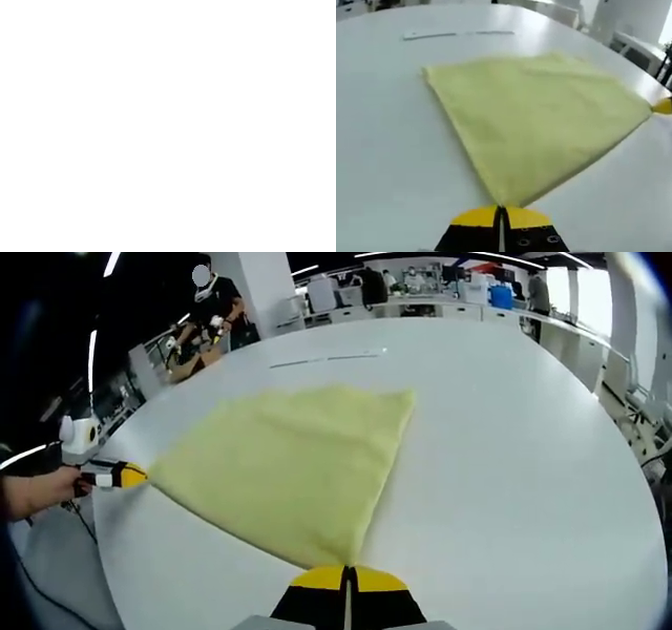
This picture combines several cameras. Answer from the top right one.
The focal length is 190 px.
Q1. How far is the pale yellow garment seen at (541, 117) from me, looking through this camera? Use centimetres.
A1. roughly 21.6 cm

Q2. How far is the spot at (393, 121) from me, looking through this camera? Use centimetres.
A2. roughly 17.8 cm

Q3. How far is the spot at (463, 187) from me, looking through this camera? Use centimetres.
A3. roughly 14.1 cm

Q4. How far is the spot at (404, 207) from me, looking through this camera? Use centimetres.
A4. roughly 11.7 cm

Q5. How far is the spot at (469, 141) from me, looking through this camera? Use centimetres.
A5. roughly 17.5 cm

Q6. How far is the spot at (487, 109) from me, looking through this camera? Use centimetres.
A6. roughly 21.3 cm

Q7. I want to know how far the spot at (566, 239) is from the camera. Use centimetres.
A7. roughly 11.8 cm

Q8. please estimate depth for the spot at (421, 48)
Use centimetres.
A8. roughly 32.7 cm

